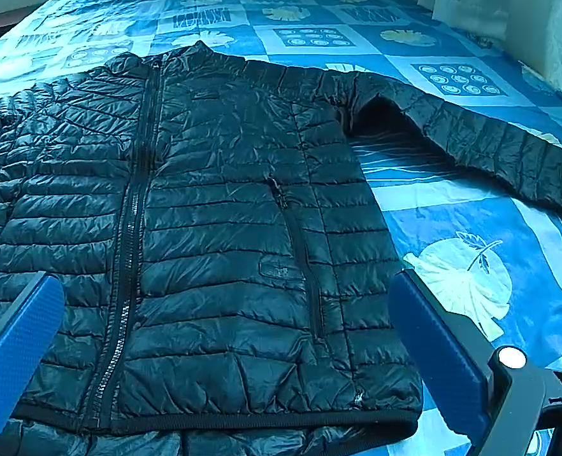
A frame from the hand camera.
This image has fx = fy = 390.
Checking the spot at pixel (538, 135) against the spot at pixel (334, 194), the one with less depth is the spot at pixel (334, 194).
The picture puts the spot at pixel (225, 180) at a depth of 425 millimetres.
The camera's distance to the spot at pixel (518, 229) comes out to 400 millimetres.
